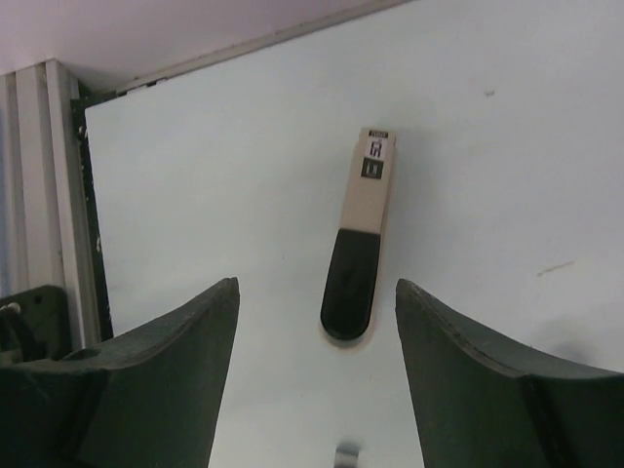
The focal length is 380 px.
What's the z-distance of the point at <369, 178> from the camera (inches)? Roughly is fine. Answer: approximately 10 inches
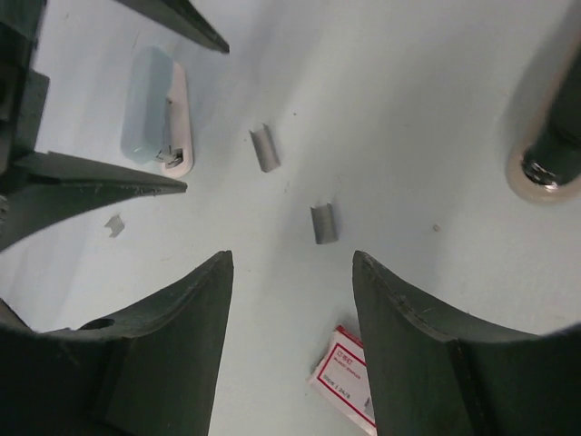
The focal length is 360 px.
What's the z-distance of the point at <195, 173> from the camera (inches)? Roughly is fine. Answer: approximately 12 inches
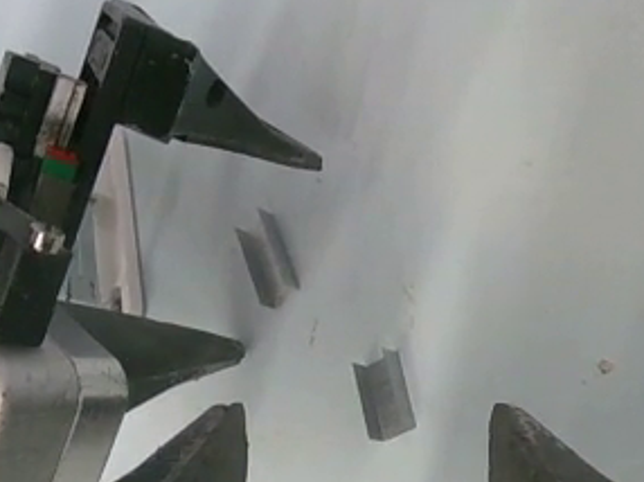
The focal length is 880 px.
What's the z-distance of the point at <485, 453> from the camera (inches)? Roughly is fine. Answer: approximately 10 inches
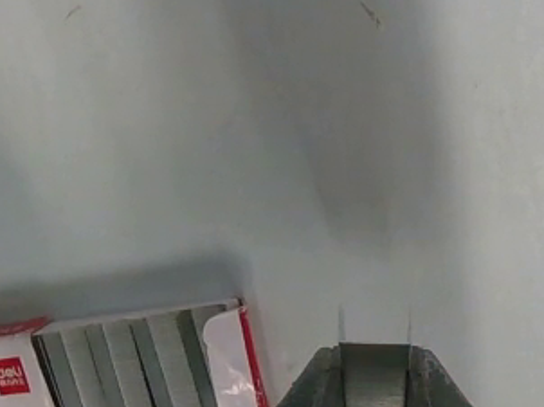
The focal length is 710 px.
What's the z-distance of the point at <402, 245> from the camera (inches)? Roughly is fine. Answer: approximately 6 inches
